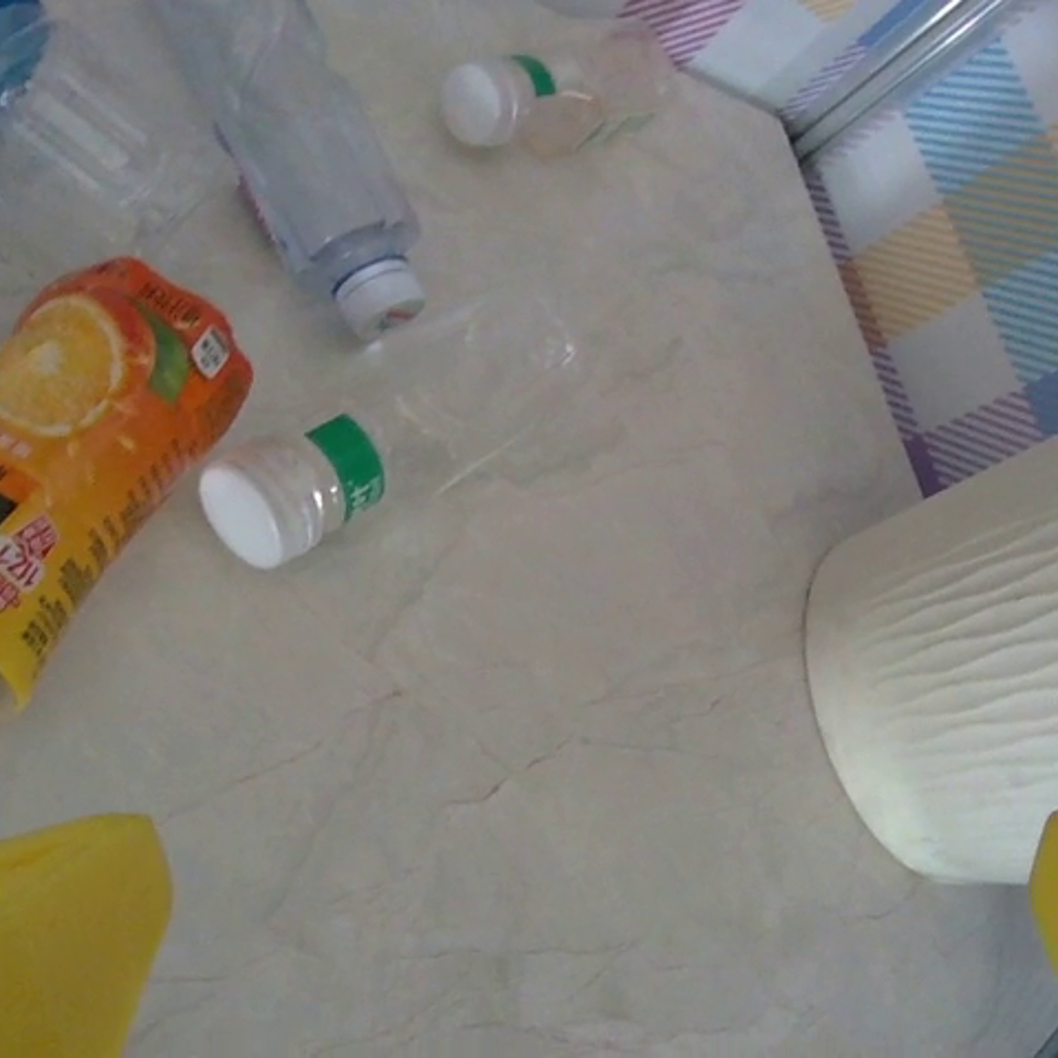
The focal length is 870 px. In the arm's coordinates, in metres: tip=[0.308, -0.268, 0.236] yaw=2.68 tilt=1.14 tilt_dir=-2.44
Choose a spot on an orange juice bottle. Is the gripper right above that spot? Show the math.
Orange juice bottle: pixel (42, 463)
Going straight down, the gripper lands at: (84, 964)
Offset right in the picture ≈ -0.053 m
Offset up in the picture ≈ 0.107 m
Picture right, in the arm's axes = (cos(yaw), sin(yaw)) = (cos(2.68), sin(2.68)) = (-0.895, 0.445)
Picture up, in the arm's axes = (-sin(yaw), cos(yaw)) = (-0.445, -0.895)
Move = offset right × picture right + offset up × picture up = -0.053 × (-0.895, 0.445) + 0.107 × (-0.445, -0.895) = (0.000, -0.119) m
New position = tip + move = (0.308, -0.268) + (0.000, -0.119) = (0.308, -0.387) m
Distance to move = √(0.000² + (-0.119)²) = 0.119 m
Lined up (within 0.02 m)? 0.119 ≥ 0.02, so no
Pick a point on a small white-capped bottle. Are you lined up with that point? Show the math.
Small white-capped bottle: pixel (556, 100)
Going straight down, the gripper lands at: (84, 964)
Offset right in the picture ≈ 0.102 m
Offset up in the picture ≈ 0.406 m
Picture right, in the arm's axes = (cos(yaw), sin(yaw)) = (cos(2.68), sin(2.68)) = (-0.895, 0.445)
Picture up, in the arm's axes = (-sin(yaw), cos(yaw)) = (-0.445, -0.895)
Move = offset right × picture right + offset up × picture up = 0.102 × (-0.895, 0.445) + 0.406 × (-0.445, -0.895) = (-0.272, -0.318) m
New position = tip + move = (0.308, -0.268) + (-0.272, -0.318) = (0.036, -0.586) m
Distance to move = √((-0.272)² + (-0.318)²) = 0.418 m
Lined up (within 0.02 m)? 0.418 ≥ 0.02, so no
